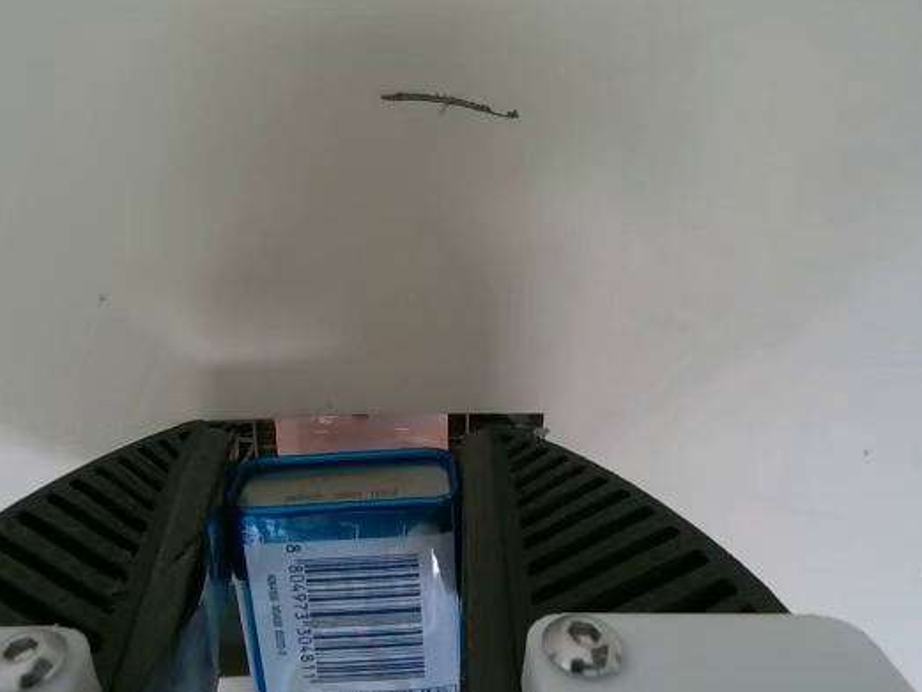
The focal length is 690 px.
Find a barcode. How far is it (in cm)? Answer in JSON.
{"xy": [365, 600], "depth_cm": 11.3}
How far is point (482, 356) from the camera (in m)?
0.123
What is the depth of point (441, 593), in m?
0.113
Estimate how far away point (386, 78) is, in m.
0.107
